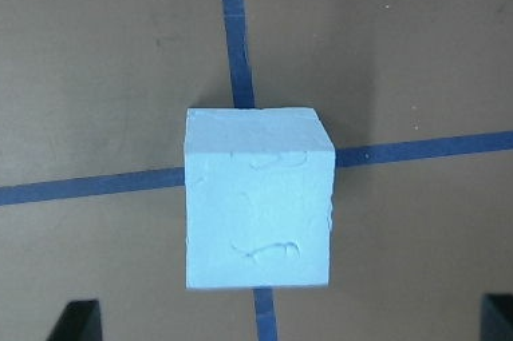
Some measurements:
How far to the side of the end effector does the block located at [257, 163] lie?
0.6 centimeters left
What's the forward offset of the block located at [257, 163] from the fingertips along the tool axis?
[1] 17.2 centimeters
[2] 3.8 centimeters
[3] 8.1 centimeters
[3] 8.1 centimeters
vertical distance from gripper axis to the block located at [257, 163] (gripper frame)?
1.9 centimeters up
